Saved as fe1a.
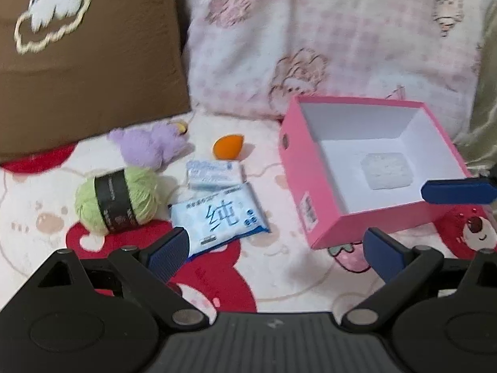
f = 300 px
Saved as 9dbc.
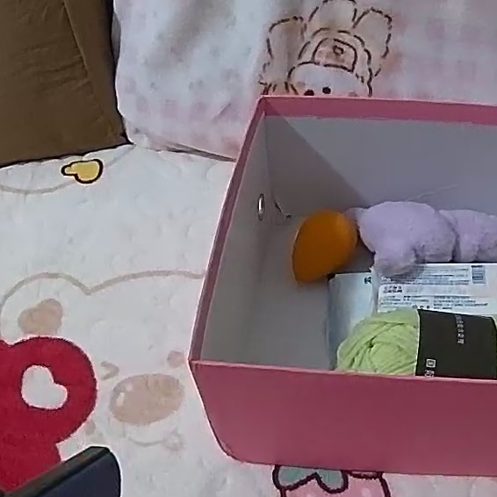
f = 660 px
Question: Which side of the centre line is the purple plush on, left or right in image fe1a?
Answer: left

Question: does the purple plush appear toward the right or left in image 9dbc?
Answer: right

